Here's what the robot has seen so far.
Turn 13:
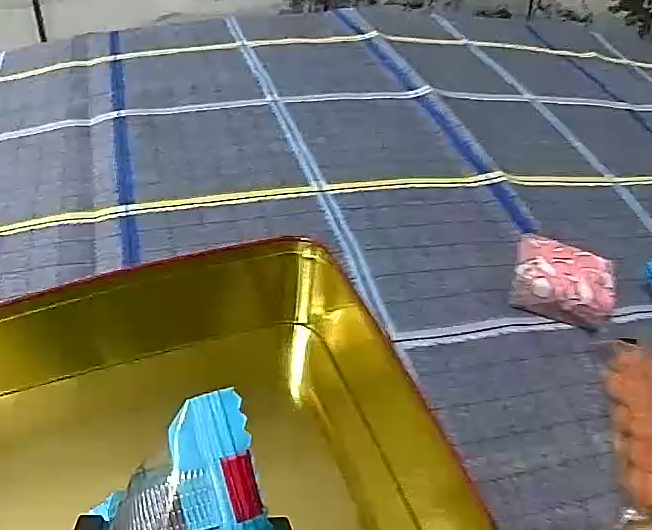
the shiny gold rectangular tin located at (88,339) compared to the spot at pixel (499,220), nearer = The shiny gold rectangular tin located at (88,339).
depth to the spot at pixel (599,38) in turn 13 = 24.8 in.
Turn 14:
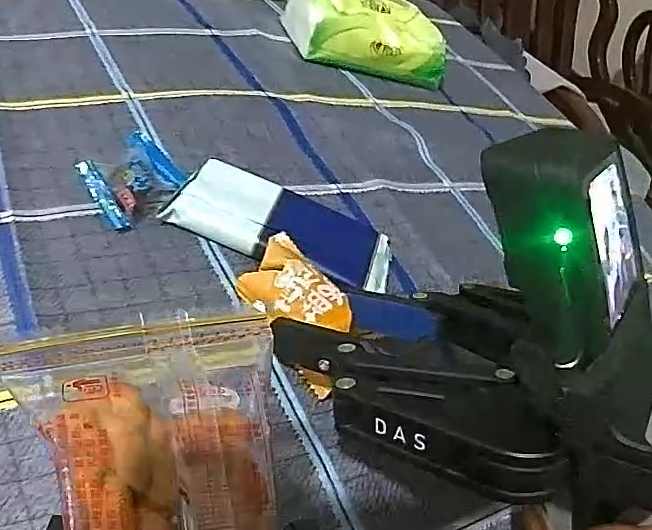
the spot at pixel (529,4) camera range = 60.4 in.
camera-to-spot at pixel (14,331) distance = 9.5 in.
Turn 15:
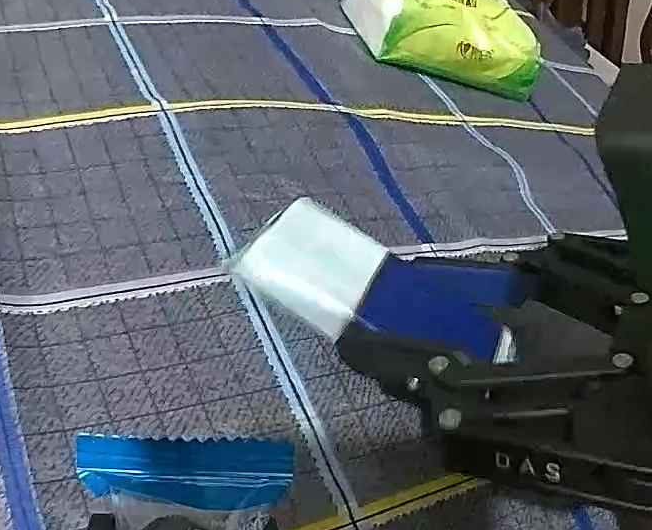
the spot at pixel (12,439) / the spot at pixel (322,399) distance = 4.4 in.
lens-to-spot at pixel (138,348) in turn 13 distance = 9.1 in.
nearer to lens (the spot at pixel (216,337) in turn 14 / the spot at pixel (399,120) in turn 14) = The spot at pixel (216,337) in turn 14.
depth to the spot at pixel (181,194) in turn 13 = 12.7 in.
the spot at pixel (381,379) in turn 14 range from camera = 8.3 in.
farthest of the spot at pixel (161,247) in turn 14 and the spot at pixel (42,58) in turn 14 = The spot at pixel (42,58) in turn 14.
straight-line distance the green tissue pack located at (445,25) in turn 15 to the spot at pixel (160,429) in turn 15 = 13.6 in.
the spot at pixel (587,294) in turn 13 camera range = 10.4 in.
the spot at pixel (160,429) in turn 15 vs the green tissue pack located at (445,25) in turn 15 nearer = The spot at pixel (160,429) in turn 15.
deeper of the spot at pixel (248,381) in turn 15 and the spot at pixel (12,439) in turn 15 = The spot at pixel (248,381) in turn 15.
